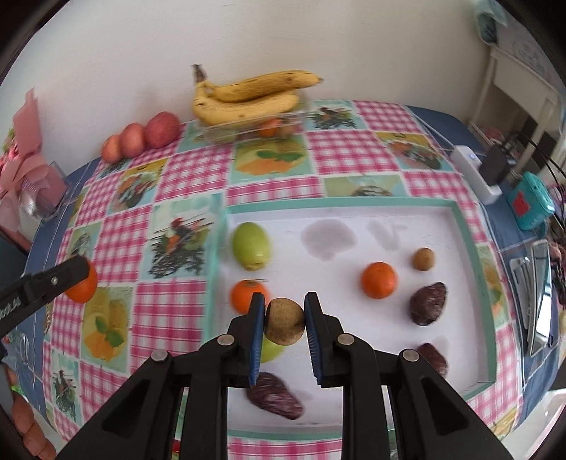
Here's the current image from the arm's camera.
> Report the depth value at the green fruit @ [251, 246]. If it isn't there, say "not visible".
197 millimetres
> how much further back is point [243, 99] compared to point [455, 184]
55 millimetres
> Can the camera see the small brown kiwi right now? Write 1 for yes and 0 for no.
1
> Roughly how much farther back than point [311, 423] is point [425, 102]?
218 millimetres
